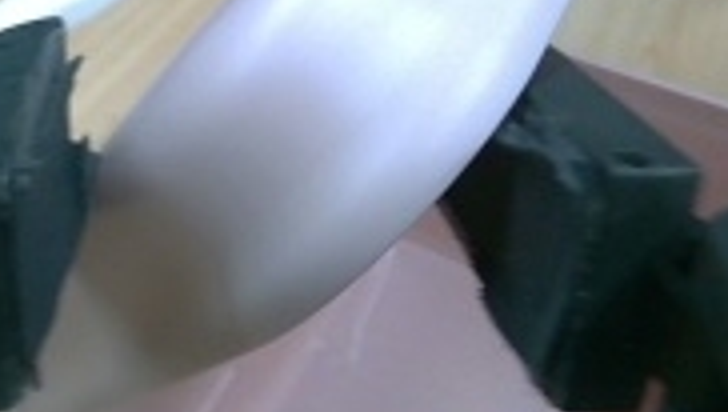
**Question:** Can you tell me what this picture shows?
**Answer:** A blurry close-up shows a smooth, curved, silvery object between two dark gripper jaws, with a pinkish surface and light wood-toned areas behind it.

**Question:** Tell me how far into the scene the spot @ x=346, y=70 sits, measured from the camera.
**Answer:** ~8.7 centimetres

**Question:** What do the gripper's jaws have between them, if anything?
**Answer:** A smooth, curved, silvery object

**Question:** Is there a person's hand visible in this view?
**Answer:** No, there is no hand in view.

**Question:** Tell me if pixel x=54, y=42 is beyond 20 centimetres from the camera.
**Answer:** no

